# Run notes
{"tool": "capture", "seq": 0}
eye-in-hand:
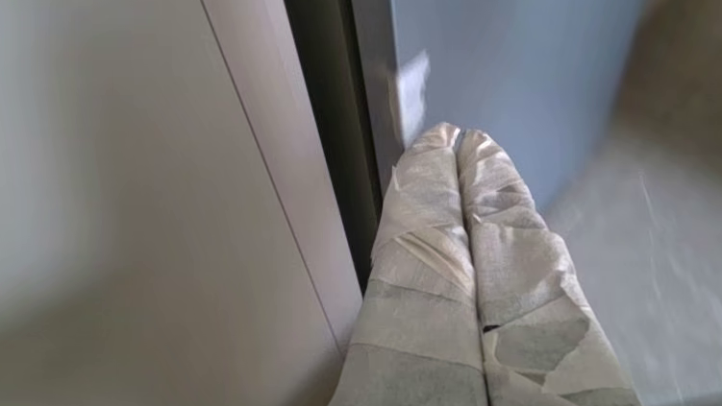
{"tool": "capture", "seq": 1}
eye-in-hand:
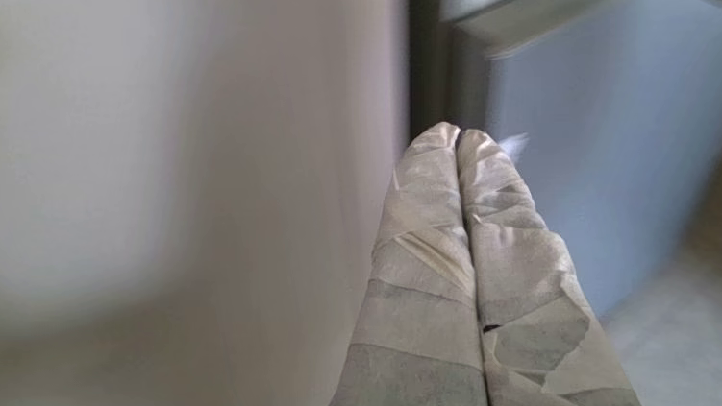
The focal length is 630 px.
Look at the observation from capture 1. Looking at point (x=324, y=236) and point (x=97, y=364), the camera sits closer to point (x=97, y=364).
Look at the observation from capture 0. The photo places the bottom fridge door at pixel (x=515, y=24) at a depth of 25 inches.
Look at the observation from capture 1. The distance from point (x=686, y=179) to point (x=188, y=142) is 34 inches.
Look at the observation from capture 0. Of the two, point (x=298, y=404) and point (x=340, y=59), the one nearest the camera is point (x=340, y=59).
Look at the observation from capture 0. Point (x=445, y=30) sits 21 inches from the camera.
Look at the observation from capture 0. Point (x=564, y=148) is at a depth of 43 inches.
